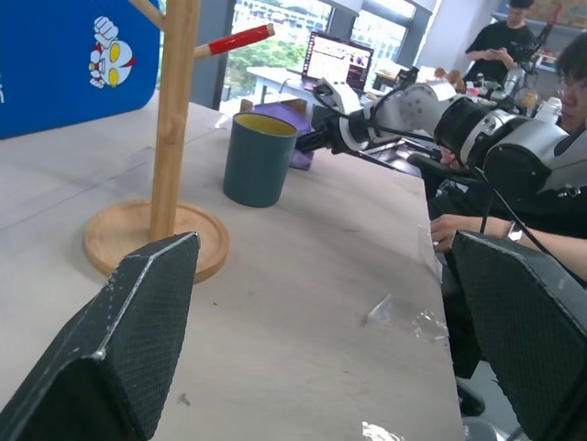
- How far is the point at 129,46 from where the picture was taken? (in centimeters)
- 48.8cm
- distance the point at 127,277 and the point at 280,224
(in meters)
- 0.333m
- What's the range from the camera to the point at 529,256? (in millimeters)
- 73mm
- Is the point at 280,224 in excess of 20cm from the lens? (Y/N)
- Y
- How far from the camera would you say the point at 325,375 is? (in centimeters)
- 23.8cm
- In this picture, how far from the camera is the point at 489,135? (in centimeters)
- 37.1cm
